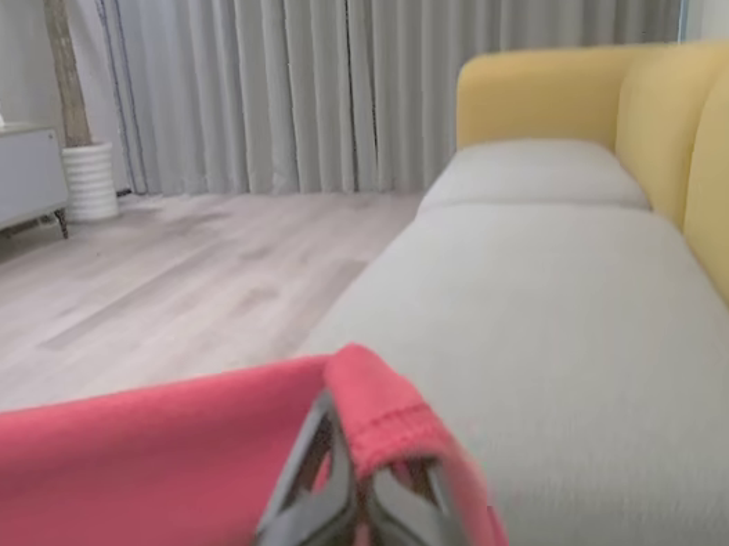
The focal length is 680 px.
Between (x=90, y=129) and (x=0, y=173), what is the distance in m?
0.99

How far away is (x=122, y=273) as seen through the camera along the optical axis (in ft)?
8.02

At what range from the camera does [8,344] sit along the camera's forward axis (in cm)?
181.9

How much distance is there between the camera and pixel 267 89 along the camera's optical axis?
3700 mm

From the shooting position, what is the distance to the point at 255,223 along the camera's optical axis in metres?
3.10

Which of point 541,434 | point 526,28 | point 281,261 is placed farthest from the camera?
point 526,28

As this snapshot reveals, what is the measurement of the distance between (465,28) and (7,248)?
2311mm

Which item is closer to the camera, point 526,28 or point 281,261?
point 281,261

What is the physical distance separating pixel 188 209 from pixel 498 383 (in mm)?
3057

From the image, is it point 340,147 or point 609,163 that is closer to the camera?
point 609,163

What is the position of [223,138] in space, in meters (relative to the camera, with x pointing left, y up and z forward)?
(0.771, 0.723, 3.821)

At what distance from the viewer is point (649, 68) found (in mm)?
2039

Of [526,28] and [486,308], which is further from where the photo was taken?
[526,28]

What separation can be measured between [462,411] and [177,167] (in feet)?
11.66

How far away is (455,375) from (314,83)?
316.2 cm

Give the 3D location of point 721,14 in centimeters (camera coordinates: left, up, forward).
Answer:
(-122.8, 88.6, 245.8)

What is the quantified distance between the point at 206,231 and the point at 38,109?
3.619 ft

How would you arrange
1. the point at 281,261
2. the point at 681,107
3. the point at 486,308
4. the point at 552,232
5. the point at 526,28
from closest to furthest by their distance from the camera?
the point at 486,308
the point at 552,232
the point at 681,107
the point at 281,261
the point at 526,28

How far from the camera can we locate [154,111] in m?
3.86

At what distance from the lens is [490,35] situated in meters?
3.40

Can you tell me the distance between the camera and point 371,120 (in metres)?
3.62

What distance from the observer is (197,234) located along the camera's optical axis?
2946mm

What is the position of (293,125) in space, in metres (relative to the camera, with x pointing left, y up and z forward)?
(0.376, 0.776, 3.728)
